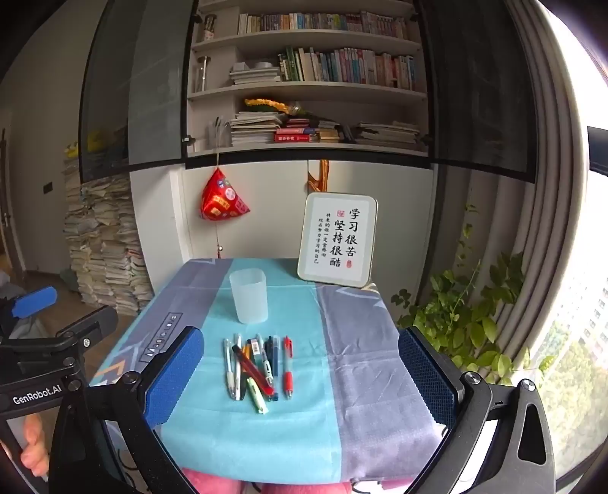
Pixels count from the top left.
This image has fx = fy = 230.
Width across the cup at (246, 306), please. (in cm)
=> 6.5 cm.
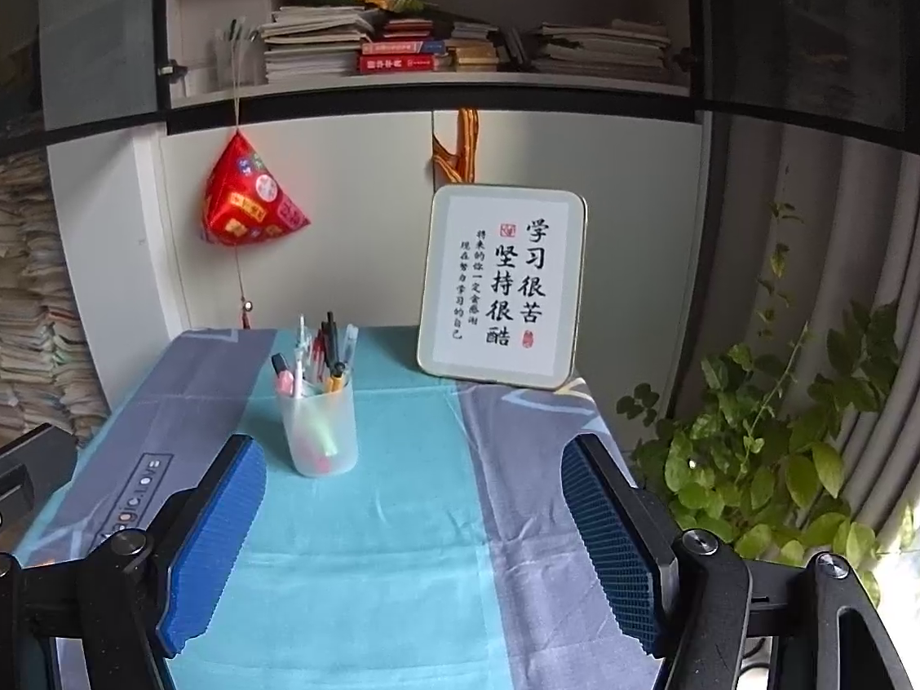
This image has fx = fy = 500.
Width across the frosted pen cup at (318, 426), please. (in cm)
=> 6.7 cm.
